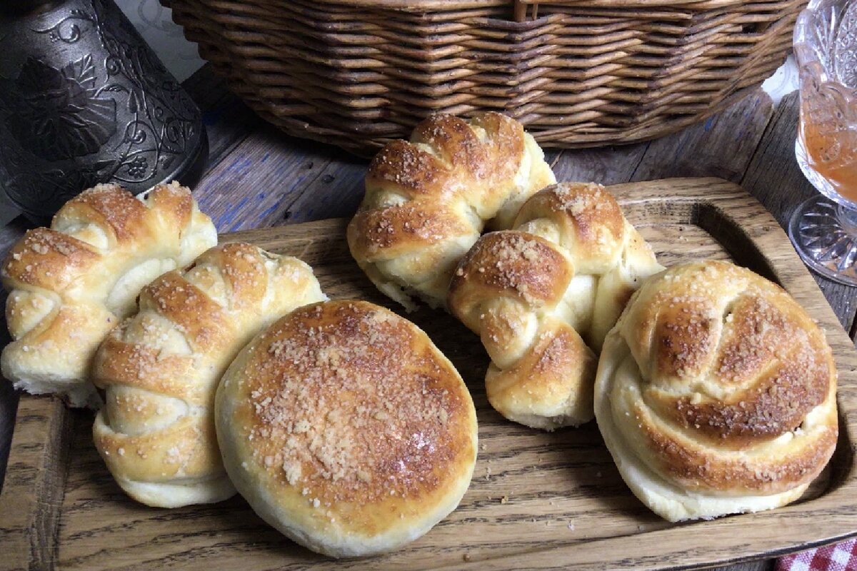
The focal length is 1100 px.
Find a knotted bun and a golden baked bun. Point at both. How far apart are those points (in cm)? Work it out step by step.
Knotted bun: pixel (185, 369), depth: about 42.9 cm
Golden baked bun: pixel (347, 429), depth: about 40.9 cm
Difference across the image: about 6.8 cm
Depth difference = 42.9 - 40.9 = 2.0 cm
Distance = sqrt(difference across the image^2 + depth difference^2) = sqrt(6.8^2 + 2.0^2) = 7.1 cm
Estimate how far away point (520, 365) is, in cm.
43.7
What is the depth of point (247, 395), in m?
0.416
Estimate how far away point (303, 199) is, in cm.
57.1
